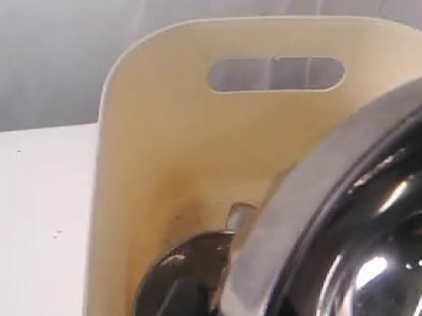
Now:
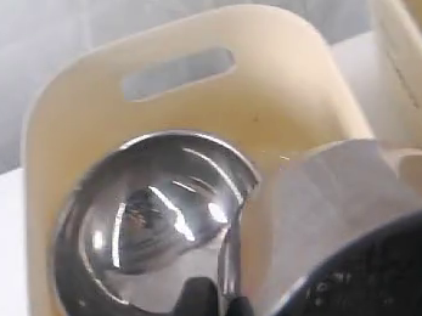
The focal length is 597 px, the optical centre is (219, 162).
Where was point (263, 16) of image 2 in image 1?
[405, 37]
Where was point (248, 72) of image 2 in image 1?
[349, 96]
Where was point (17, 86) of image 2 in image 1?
[38, 42]
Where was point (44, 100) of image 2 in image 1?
[131, 57]
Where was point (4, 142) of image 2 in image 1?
out of view
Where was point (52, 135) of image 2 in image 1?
[126, 102]
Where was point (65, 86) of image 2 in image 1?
[155, 50]
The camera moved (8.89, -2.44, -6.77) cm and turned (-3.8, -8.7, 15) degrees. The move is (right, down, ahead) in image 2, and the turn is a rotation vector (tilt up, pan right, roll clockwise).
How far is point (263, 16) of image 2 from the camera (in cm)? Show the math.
Same point in image 1: (405, 37)
Lens distortion: small
Corrected for the turn = (405, 37) rotated by (3.8, 8.7, -15) degrees = (466, -73)
Shift in x = 466 - 263 = 203 px
Pixels from centre = 466 - 219 = 247 px
Depth = (focal length * move right - pixels from centre * move ahead) / shift = (597 * 8.89 - 247 * (-6.77)) / 203 = (5307.33 - (-1672.19)) / 203 = 6979.52 / 203 = 34.4 cm
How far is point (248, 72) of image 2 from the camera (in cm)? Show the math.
Same point in image 1: (349, 96)
Lens distortion: small
Corrected for the turn = (349, 96) rotated by (3.8, 8.7, -15) degrees = (421, 7)
Shift in x = 421 - 248 = 173 px
Pixels from centre = 421 - 219 = 202 px
Depth = (focal length * move right - pixels from centre * move ahead) / shift = (597 * 8.89 - 202 * (-6.77)) / 173 = (5307.33 - (-1367.54)) / 173 = 6674.87 / 173 = 38.6 cm
